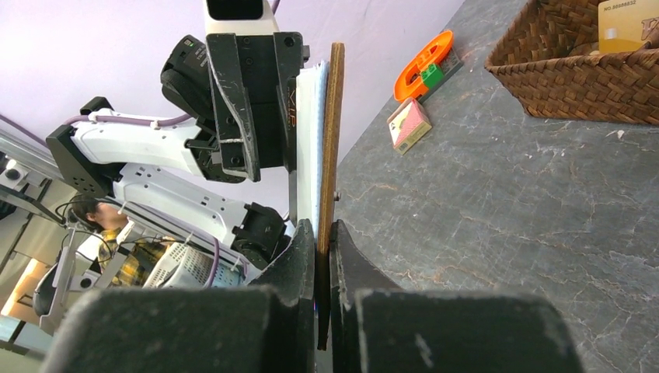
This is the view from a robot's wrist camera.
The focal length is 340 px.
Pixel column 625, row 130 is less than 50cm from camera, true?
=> yes
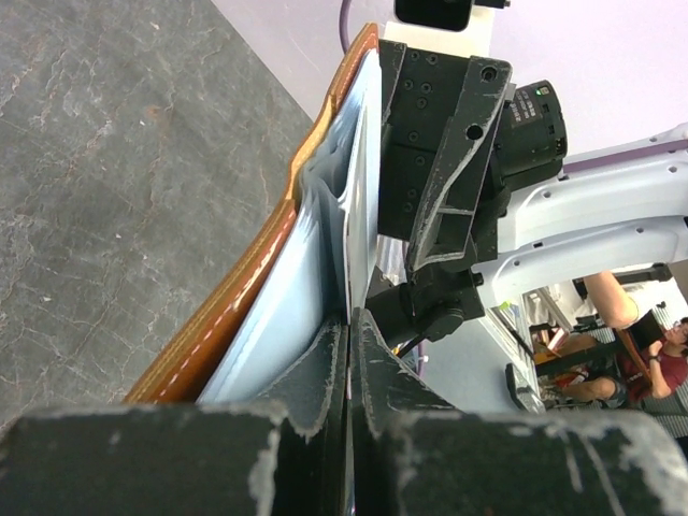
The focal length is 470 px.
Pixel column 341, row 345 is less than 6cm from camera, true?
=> no
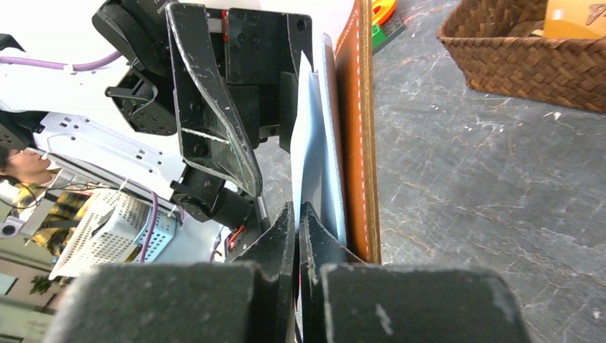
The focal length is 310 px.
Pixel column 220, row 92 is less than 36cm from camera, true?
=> yes
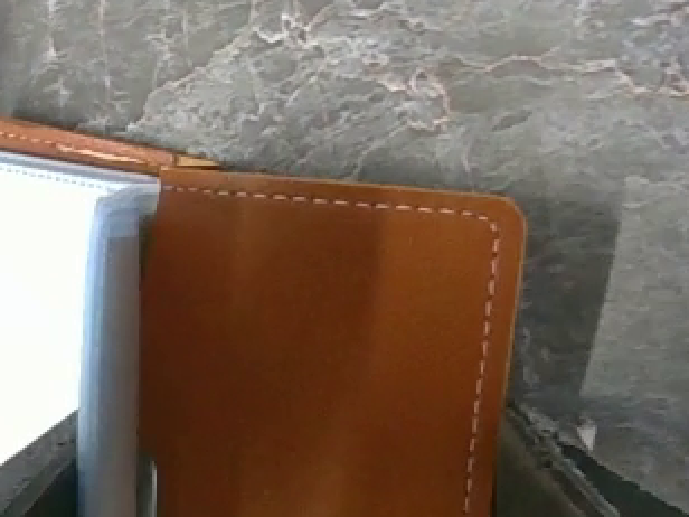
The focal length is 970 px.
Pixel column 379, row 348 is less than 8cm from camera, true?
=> no
